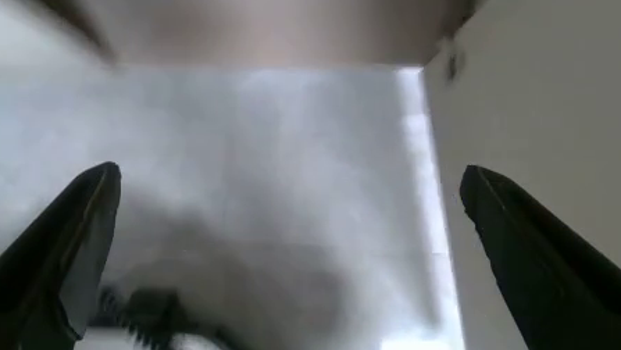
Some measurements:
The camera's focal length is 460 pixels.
What distance is there between the surface at 398,122 and the surface at 409,303?
a) 26.1 centimetres
b) 44.4 centimetres
=> a)
What distance is there between the surface at 284,84 and the surface at 292,263?
a) 26.4 centimetres
b) 12.0 centimetres
c) 57.8 centimetres
=> a)
What distance is there between the surface at 360,172 and the surface at 213,282?
a) 14.7 centimetres
b) 8.0 centimetres
c) 27.3 centimetres
d) 4.3 centimetres
=> c)
what depth is the surface at 402,342 at
a) 31.3 centimetres
b) 66.5 centimetres
c) 141.1 centimetres
d) 14.8 centimetres
=> b)
Camera-to-surface at 360,172 range?
a) 66.6 centimetres
b) 31.0 centimetres
c) 142.8 centimetres
=> a)
What is the depth value of the surface at 409,303?
a) 66.6 centimetres
b) 116.3 centimetres
c) 38.2 centimetres
=> a)
what is distance of the surface at 292,263 to the camera
a) 211.4 centimetres
b) 66.9 centimetres
c) 37.6 centimetres
d) 118.9 centimetres
=> b)
